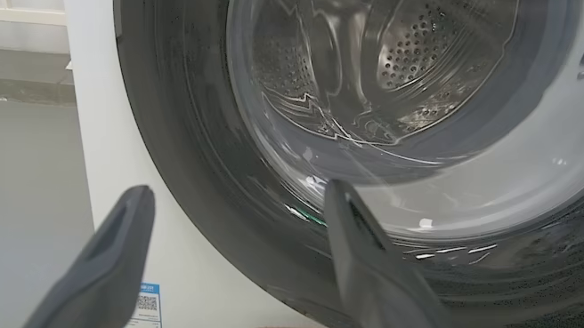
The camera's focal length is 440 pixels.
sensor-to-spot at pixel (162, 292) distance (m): 0.54
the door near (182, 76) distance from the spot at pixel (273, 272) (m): 0.21
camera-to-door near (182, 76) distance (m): 0.37
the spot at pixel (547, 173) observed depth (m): 0.46
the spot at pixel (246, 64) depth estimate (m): 0.39
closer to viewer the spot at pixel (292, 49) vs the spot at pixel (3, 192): spot at pixel (292, 49)
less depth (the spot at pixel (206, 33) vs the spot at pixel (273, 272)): spot at pixel (206, 33)
